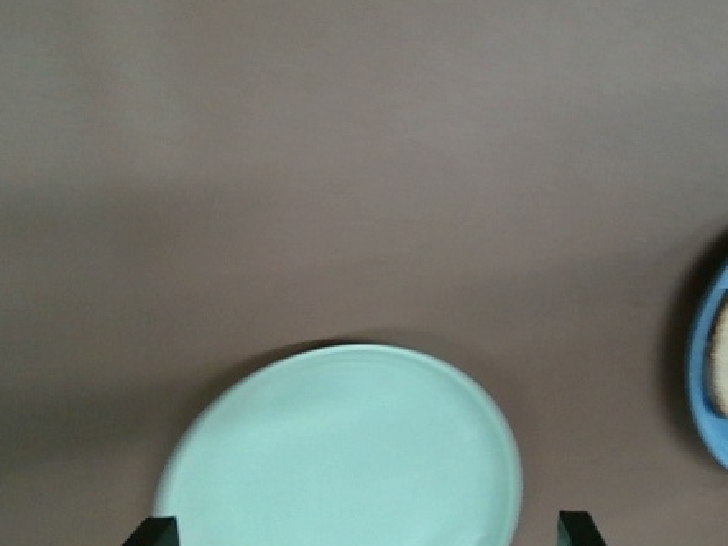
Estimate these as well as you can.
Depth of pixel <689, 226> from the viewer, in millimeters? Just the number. 381
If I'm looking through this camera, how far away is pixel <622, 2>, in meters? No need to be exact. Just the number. 0.35
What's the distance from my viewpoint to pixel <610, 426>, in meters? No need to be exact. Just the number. 0.40
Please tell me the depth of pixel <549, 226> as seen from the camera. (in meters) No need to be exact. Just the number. 0.36
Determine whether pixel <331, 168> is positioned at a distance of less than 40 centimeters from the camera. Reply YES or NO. YES.
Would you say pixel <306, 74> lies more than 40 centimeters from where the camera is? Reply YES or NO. NO.
